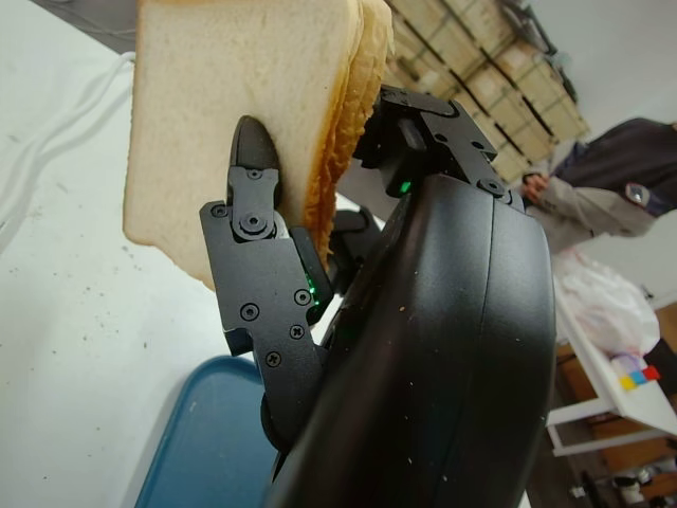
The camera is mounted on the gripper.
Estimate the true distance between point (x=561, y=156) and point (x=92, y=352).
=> 156.0 centimetres
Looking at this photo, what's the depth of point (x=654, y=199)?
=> 105.9 centimetres
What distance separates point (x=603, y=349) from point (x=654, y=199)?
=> 56.8 centimetres
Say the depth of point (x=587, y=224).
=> 116.2 centimetres
